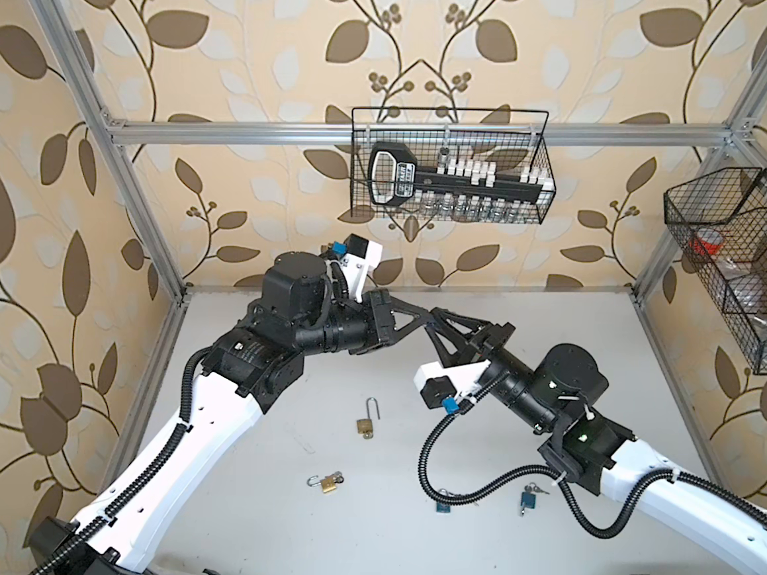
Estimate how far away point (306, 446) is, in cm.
96.2
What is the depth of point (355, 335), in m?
0.579
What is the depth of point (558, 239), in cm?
114.2
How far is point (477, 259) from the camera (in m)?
1.201
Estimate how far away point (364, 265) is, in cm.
61.3
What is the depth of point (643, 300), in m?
1.256
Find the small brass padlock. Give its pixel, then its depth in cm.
(328, 483), 90.6 cm
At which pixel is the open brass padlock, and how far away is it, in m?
(364, 427), 0.984 m
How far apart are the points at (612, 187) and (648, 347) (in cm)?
37.5
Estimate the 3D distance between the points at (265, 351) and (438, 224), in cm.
73.1
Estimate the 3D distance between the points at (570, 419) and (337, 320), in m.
0.287
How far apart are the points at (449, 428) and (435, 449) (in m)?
0.029
